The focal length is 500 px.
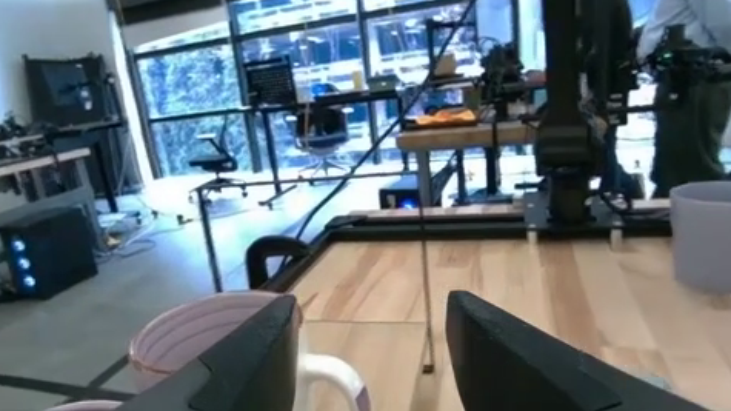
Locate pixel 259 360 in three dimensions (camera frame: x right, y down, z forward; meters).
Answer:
(-0.016, 0.023, 0.071)

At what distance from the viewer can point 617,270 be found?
0.510 meters

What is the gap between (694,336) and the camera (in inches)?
15.55

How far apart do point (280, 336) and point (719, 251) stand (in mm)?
486

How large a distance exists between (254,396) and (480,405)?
0.042 m

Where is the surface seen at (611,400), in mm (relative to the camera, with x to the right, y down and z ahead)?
(30, 24, 62)

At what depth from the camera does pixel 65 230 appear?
8.600 ft

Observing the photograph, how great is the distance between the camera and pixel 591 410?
0.060 metres

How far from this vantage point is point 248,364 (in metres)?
0.069

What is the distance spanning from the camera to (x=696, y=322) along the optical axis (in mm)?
414

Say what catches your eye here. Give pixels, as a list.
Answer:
- person (704, 39)
- darker mug (213, 337)

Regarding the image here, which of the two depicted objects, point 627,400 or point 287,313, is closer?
point 627,400

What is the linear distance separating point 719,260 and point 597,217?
16.1cm

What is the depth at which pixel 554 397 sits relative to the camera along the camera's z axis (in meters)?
0.066

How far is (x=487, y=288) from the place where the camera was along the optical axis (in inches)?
18.97

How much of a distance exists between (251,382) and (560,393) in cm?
4.0
